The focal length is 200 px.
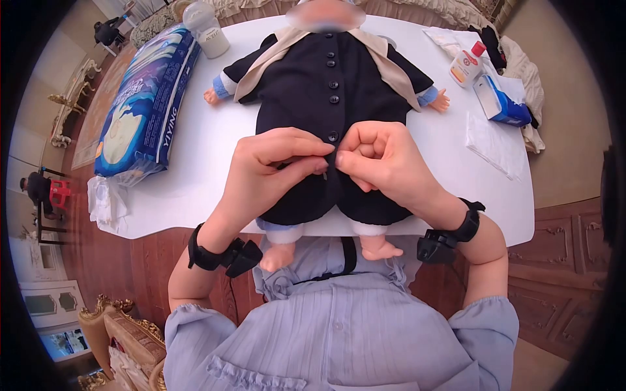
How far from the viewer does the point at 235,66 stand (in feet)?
0.922

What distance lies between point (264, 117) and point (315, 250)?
267 mm

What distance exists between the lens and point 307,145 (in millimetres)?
174

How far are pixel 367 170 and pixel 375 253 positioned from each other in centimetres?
14.0

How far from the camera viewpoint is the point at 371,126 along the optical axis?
17.2 centimetres

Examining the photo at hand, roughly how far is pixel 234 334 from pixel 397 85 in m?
0.429

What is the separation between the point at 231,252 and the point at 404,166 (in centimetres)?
21.9

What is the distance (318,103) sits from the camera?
19.6 cm

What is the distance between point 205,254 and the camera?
205 mm

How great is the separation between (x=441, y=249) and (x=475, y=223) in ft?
0.179

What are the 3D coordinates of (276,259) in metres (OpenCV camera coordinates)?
(-0.046, 0.078, 0.235)

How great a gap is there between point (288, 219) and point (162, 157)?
26.6 cm

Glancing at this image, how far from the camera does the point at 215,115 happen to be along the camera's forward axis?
326 millimetres

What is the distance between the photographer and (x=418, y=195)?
0.530 feet

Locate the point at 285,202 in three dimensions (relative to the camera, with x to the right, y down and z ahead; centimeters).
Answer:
(-3.2, 0.6, 23.0)

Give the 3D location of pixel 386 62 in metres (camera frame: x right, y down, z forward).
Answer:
(0.115, -0.210, 0.243)

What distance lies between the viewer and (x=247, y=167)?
0.530 ft

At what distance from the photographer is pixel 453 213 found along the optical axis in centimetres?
17.3
